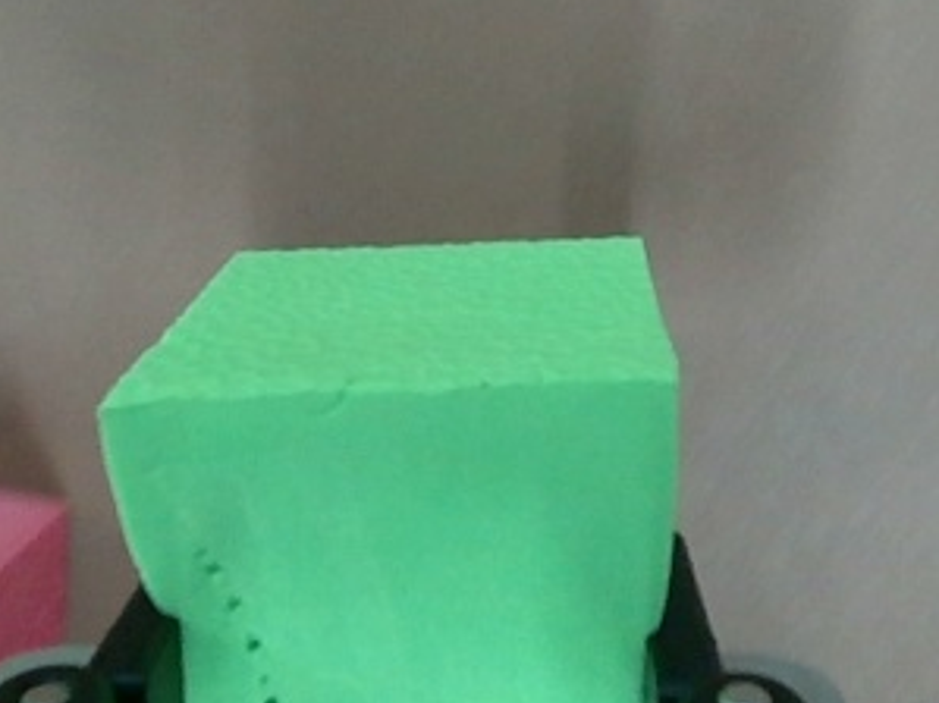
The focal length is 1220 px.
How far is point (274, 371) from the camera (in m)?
0.126
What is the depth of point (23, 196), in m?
0.225
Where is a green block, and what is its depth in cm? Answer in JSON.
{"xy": [390, 459], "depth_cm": 12.2}
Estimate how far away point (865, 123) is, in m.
0.202
